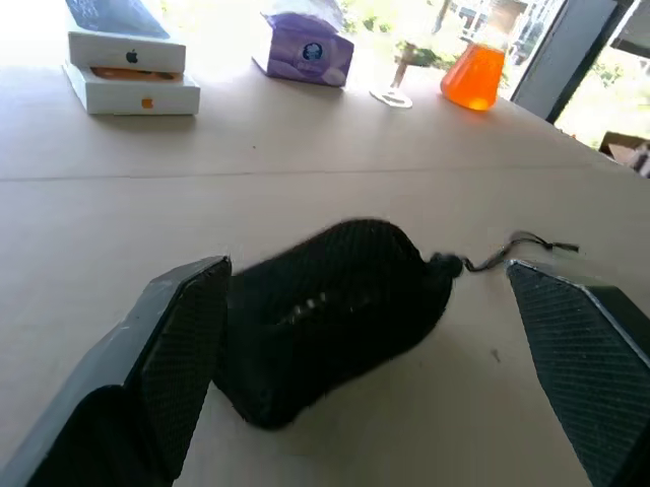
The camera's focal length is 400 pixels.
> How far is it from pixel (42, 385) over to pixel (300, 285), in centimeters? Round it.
From pixel (42, 385) to pixel (300, 285) it is 11 centimeters.
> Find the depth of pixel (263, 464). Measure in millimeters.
Pixel (263, 464) has a depth from the camera of 154 millimeters.
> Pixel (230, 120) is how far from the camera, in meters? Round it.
From the lens, pixel (230, 120) is about 0.39 meters away.
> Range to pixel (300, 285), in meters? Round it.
Looking through the camera, pixel (300, 285) is about 0.18 meters away.
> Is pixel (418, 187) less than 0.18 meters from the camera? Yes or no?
No.
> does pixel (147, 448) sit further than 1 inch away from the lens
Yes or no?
Yes.
